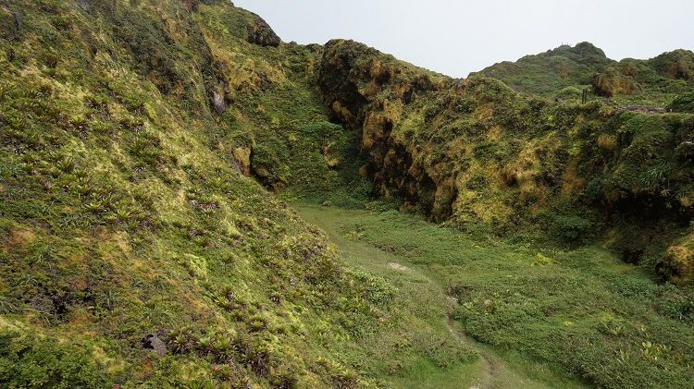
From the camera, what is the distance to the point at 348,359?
1439cm

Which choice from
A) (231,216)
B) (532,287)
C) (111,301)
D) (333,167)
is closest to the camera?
(111,301)

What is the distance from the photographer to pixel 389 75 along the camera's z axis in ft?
177

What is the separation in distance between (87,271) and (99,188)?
411 centimetres

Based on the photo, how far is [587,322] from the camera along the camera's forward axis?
1872cm

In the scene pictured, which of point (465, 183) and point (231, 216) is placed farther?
point (465, 183)

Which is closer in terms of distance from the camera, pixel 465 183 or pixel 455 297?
pixel 455 297

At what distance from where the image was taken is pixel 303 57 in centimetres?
7262

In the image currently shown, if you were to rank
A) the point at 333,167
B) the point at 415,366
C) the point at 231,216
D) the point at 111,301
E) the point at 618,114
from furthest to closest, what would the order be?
the point at 333,167
the point at 618,114
the point at 231,216
the point at 415,366
the point at 111,301

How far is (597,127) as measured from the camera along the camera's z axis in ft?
109

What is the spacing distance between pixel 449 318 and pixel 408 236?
13351mm

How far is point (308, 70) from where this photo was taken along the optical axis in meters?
69.9

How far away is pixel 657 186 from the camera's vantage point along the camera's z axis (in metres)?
24.5

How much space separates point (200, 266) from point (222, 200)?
6456mm

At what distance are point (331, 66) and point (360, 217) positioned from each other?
32362 millimetres

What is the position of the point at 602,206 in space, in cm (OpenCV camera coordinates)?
(1896, 89, 2861)

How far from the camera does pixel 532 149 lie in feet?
116

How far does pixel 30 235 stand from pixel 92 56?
15.8 meters

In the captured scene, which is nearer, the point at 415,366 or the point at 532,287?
the point at 415,366

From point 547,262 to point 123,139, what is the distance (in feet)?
86.9

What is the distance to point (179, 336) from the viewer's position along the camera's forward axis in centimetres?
1005

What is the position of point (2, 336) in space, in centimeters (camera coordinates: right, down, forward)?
(-698, 288, 781)

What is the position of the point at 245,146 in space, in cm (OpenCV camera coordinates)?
(-1142, -542, 4350)
